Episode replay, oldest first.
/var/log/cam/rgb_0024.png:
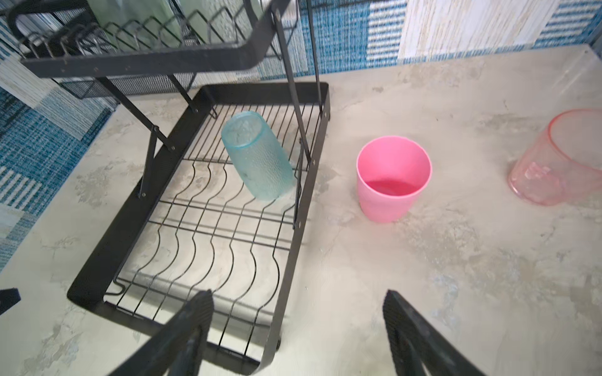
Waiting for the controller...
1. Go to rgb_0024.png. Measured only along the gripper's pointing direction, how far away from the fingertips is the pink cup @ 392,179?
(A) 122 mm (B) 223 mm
B
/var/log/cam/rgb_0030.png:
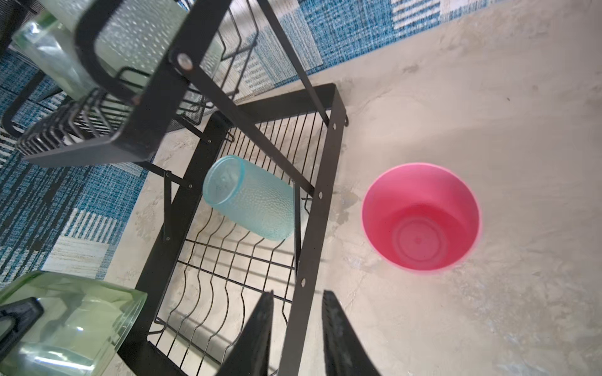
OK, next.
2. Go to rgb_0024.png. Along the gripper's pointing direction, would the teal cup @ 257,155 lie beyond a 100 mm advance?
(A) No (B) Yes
B
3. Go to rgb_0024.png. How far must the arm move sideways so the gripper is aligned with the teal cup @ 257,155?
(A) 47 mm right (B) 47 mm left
B
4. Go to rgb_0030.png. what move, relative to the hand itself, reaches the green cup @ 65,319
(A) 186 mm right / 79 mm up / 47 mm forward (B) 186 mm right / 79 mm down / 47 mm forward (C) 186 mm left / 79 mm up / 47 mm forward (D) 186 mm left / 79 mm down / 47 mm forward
D
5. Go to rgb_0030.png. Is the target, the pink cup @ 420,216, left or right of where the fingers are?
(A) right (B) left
A
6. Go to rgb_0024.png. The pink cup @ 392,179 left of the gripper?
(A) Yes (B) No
B
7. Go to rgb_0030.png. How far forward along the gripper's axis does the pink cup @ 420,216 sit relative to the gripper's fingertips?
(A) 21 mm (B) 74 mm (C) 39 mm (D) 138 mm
D
